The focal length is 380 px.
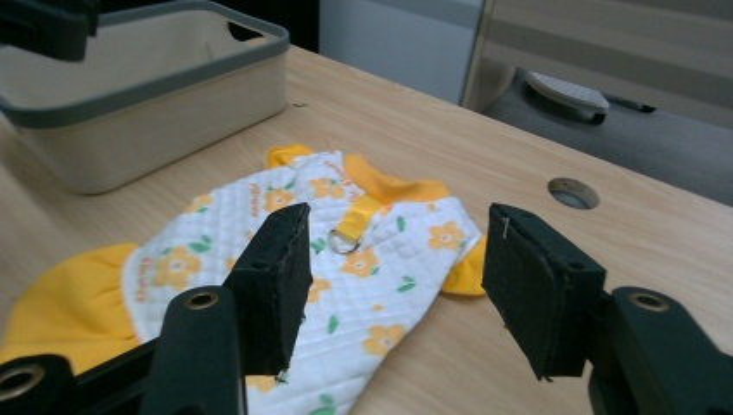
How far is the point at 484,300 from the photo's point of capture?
0.274 meters

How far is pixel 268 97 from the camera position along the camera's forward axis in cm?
42.5

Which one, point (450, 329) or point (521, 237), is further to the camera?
point (450, 329)

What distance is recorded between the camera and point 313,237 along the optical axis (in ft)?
0.957

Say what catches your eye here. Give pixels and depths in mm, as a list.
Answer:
- bin [147, 95]: 313 mm

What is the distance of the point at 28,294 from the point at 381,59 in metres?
1.484

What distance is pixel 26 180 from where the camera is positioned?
345 millimetres

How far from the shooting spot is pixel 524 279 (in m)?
0.081

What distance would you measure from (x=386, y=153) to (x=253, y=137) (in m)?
0.148

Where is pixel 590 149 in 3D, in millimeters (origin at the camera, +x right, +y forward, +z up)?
(876, 1459, 224)

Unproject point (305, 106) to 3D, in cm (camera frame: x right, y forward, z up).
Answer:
(-7.7, 47.4, 12.7)

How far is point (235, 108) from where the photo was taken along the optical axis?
1.298 ft

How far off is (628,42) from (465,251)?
3.818 feet

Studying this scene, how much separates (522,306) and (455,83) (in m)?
1.463

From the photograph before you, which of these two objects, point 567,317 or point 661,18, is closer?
point 567,317

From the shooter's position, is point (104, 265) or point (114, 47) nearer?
point (104, 265)

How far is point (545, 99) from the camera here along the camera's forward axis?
176.8 centimetres

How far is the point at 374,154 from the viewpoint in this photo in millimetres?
403
